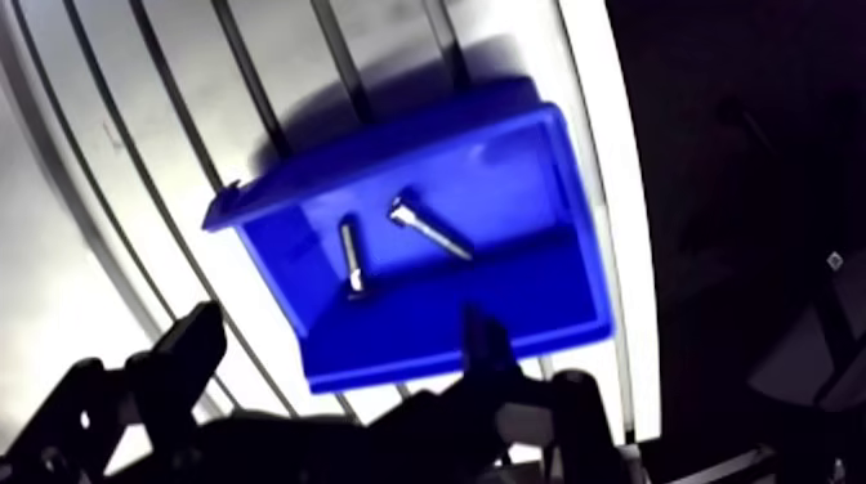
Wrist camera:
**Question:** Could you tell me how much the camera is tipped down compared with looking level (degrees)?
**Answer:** about 59 deg

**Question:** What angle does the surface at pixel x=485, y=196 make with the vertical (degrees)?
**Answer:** about 89 deg

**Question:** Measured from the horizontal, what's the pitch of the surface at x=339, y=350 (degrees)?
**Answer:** about 85 deg

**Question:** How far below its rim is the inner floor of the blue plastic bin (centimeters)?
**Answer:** about 7.2 centimeters

